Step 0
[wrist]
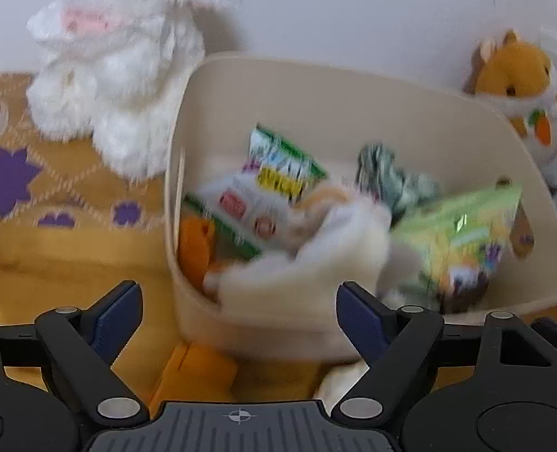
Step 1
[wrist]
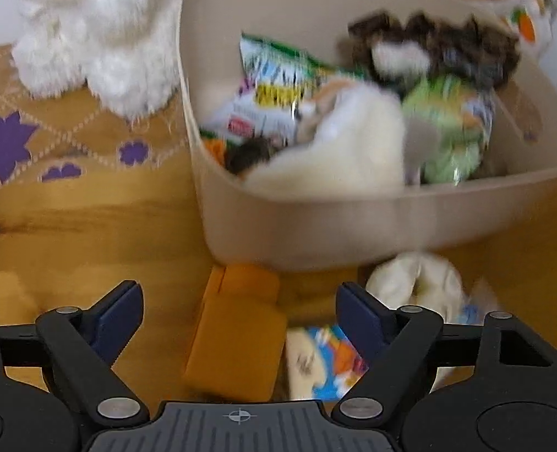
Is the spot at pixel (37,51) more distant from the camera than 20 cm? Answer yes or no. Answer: yes
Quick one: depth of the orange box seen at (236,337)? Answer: approximately 22.7 cm
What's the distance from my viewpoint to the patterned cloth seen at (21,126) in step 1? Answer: approximately 31.5 cm
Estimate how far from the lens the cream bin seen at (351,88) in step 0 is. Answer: approximately 32.7 cm
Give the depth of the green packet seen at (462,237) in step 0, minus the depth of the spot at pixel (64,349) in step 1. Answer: 20.4 cm
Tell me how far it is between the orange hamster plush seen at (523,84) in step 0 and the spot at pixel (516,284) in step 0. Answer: approximately 22.5 cm
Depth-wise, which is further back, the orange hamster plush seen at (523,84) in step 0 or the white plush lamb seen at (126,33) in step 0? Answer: the orange hamster plush
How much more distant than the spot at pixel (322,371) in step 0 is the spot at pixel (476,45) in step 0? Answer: approximately 11.9 cm
